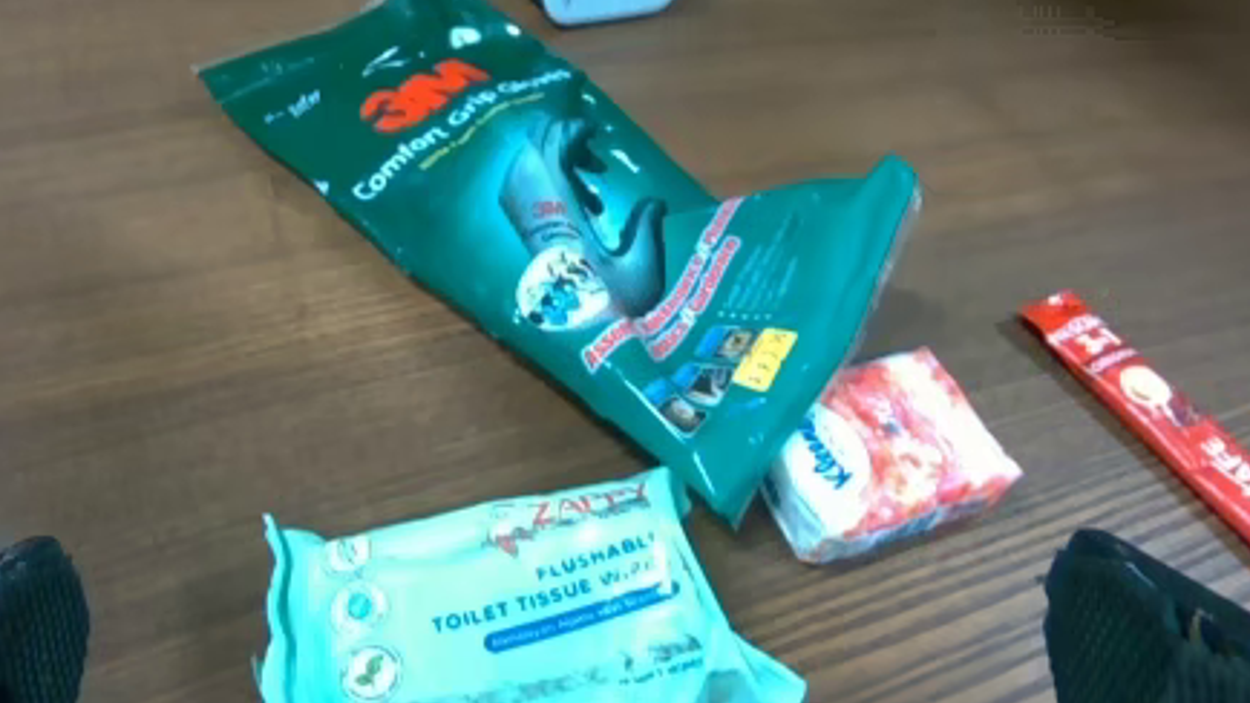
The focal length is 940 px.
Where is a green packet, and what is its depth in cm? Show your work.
Position in the image: (505, 638)
Edges: (261, 667), (718, 607)
Size in pixels = sqrt((718 - 261)^2 + (667 - 607)^2) = 461 px
Physical size ≈ 10.9 cm
Depth = focal length * physical size / size in pixels = 940 * 10.9 / 461 = 22.2 cm
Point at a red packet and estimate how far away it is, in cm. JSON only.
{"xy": [1237, 485], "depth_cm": 31.3}
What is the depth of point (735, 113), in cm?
46.2
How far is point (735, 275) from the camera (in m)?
0.321
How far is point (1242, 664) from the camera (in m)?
0.071
